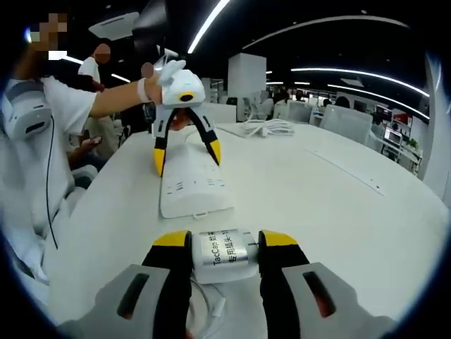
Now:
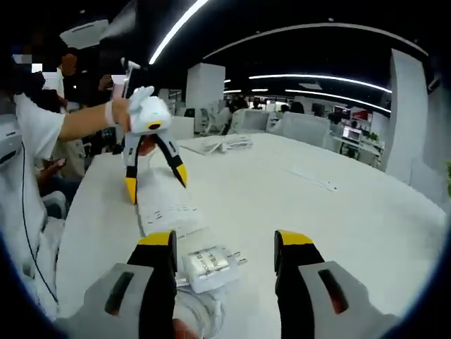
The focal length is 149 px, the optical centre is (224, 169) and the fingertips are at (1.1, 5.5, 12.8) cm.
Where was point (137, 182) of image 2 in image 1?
[166, 154]
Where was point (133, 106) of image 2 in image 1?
[164, 78]
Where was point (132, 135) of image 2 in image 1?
[164, 107]
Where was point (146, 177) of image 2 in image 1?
[177, 150]
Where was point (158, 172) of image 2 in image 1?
[191, 148]
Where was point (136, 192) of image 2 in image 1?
[163, 164]
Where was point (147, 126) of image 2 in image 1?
[178, 97]
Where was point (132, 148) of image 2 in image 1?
[162, 120]
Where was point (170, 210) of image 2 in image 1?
[194, 183]
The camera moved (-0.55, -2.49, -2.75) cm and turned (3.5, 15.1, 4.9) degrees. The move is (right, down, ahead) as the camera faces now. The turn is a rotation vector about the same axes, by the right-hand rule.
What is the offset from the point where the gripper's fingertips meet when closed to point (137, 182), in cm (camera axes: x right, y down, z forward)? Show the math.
Same point in image 1: (166, 154)
Lens distortion: too large to triangulate
Estimated depth: about 26.8 cm
Right of the camera: about -17.8 cm
Down from the camera: about 2.8 cm
Offset = (right, down, depth) - fingertips = (-17.8, 2.8, 26.8) - (1.1, 5.5, 12.8) = (-18.9, -2.7, 14.0) cm
Between the fingers? no
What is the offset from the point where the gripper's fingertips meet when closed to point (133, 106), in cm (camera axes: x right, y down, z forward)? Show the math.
Same point in image 1: (164, 78)
Lens distortion: too large to triangulate
Estimated depth: about 19.9 cm
Right of the camera: about -15.1 cm
Down from the camera: about -10.3 cm
Offset = (right, down, depth) - fingertips = (-15.1, -10.3, 19.9) - (1.1, 5.5, 12.8) = (-16.2, -15.8, 7.1) cm
Between the fingers? no
